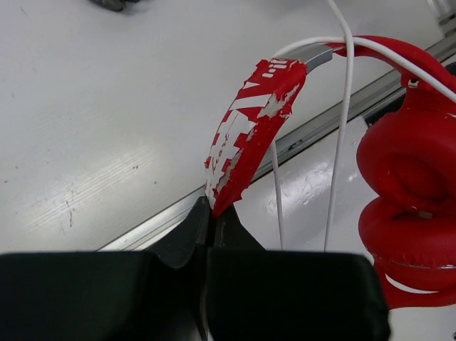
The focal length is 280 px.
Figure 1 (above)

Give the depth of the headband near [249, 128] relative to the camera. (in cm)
10.5 centimetres
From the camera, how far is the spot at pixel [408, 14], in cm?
59.4 centimetres
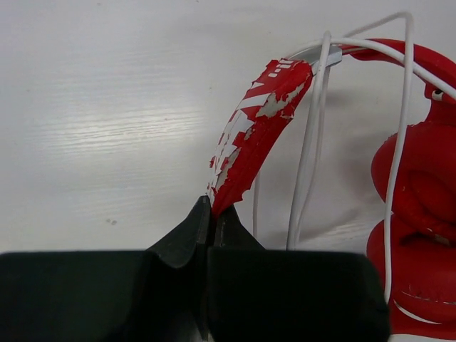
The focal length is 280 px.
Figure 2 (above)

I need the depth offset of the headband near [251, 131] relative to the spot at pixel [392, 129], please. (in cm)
-14.9 centimetres
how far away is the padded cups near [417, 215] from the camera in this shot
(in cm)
16.7 centimetres
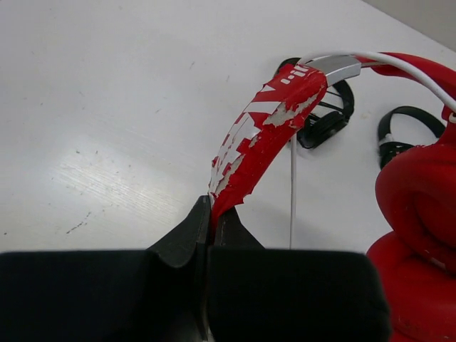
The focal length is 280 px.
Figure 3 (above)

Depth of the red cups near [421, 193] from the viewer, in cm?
16.4 centimetres
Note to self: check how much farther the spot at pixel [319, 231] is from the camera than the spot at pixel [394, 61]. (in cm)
33.6 centimetres
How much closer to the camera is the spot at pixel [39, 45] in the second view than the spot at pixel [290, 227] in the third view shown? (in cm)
22.4 centimetres
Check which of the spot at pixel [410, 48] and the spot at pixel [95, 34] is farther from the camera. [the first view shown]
The spot at pixel [95, 34]
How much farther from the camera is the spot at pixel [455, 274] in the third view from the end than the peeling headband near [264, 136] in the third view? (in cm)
4.7 centimetres
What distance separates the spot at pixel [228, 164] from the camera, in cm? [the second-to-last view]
11.3 centimetres
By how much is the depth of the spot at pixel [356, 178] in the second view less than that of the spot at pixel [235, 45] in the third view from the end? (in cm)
24.5 centimetres
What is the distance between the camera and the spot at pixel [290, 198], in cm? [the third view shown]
45.9 centimetres
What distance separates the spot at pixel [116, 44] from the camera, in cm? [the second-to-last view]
22.6 centimetres
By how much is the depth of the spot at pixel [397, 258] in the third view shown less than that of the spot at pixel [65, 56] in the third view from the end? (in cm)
26.1 centimetres
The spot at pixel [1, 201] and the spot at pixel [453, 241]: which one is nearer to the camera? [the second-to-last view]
The spot at pixel [453, 241]
